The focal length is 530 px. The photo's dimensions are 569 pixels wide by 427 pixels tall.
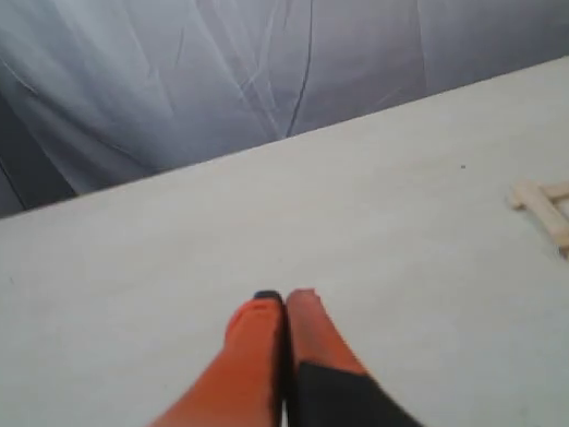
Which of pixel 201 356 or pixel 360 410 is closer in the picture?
pixel 360 410

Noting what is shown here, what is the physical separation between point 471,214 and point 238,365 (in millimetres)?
448

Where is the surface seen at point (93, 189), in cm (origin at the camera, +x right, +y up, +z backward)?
(-36.5, 4.6, -102.2)

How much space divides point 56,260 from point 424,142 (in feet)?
1.44

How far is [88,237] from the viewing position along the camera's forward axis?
0.62 meters

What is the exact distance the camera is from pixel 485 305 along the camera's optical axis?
0.40 meters

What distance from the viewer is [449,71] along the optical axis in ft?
2.83

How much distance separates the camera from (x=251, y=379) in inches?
3.21

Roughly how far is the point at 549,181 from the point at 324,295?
0.808 ft

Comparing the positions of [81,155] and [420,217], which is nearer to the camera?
[420,217]

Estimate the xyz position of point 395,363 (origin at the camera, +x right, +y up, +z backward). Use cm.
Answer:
(7.6, -10.2, -37.5)

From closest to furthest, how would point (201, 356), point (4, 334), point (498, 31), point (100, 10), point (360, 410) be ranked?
point (360, 410)
point (201, 356)
point (4, 334)
point (100, 10)
point (498, 31)

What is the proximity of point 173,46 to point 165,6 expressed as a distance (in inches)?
2.30

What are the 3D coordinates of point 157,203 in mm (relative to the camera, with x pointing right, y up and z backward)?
(-155, 12, -652)

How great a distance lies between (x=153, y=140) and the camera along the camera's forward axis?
0.89 meters

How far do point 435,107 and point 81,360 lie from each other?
0.52 meters

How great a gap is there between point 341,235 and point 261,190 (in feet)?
0.47

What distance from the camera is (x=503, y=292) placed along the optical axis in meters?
0.41

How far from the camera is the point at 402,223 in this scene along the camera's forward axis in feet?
1.67

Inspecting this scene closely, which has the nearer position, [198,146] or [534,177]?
[534,177]

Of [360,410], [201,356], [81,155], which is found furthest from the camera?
[81,155]

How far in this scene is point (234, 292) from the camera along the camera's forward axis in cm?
47.7

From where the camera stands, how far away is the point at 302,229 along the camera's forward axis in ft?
1.75
